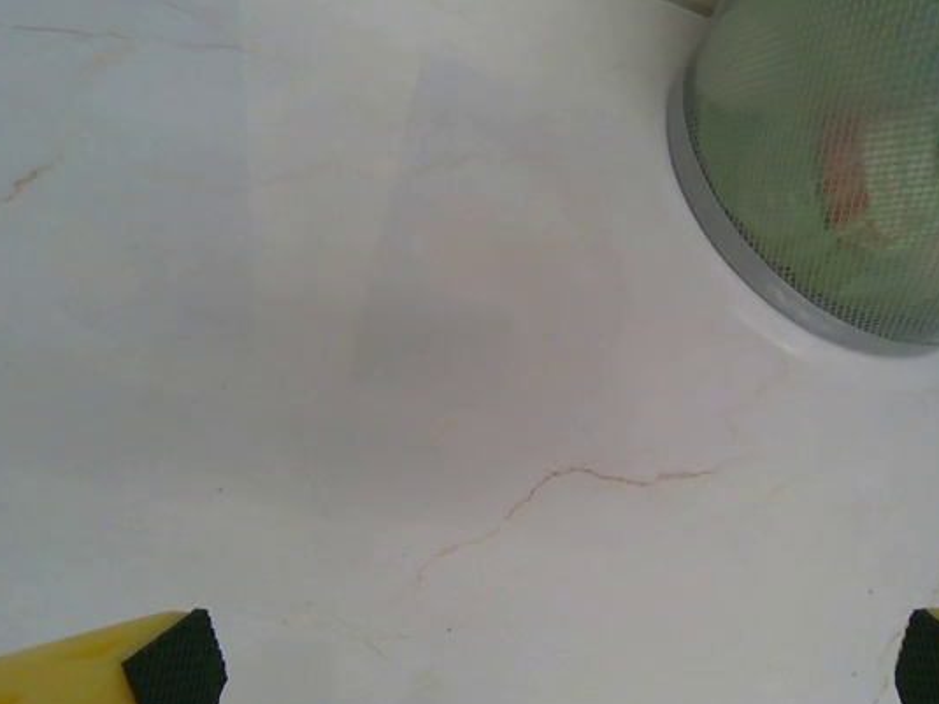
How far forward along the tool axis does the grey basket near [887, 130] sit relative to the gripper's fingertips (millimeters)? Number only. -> 193
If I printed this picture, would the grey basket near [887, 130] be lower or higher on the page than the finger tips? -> higher
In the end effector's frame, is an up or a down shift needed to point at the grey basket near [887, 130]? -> up
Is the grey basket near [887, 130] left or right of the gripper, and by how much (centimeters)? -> 12.0 to the right
